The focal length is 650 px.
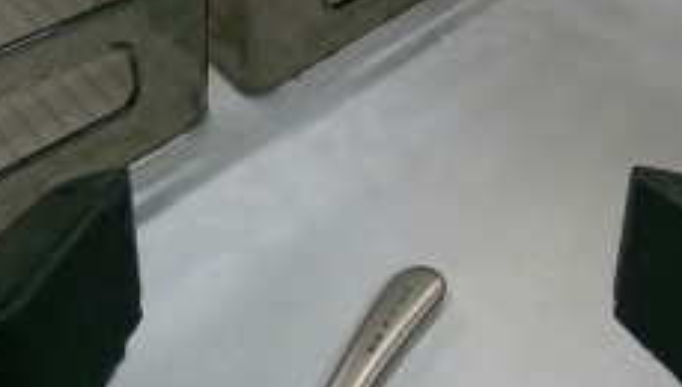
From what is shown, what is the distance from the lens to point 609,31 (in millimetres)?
327

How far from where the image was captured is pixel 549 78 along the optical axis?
300mm

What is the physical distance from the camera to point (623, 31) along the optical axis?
32.8 centimetres

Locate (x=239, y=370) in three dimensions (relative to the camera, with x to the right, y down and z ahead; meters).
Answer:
(-0.032, 0.055, 0.203)

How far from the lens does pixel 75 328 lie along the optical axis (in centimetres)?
7.7

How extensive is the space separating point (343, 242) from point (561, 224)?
8.7 cm

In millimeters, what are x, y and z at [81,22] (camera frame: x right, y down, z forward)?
(-71, -47, 173)

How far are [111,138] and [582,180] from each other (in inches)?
7.28

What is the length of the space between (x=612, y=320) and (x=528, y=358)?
1.47 inches

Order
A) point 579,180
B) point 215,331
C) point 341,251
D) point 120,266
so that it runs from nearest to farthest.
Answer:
point 120,266
point 215,331
point 341,251
point 579,180

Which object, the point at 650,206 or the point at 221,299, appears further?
the point at 221,299

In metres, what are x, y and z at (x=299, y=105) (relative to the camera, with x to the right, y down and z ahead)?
(-0.018, -0.037, 0.268)

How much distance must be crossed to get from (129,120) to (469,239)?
0.130 metres

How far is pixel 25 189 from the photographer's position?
20.4 centimetres

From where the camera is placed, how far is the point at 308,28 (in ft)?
0.833

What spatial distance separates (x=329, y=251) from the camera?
232mm

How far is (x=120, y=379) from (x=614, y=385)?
160mm

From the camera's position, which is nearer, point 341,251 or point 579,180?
point 341,251

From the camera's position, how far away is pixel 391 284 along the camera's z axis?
22.6 centimetres

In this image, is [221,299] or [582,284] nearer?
[221,299]

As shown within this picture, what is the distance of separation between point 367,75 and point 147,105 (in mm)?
104

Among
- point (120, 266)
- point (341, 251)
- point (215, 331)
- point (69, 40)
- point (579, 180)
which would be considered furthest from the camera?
point (579, 180)

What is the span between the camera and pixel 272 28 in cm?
23.9
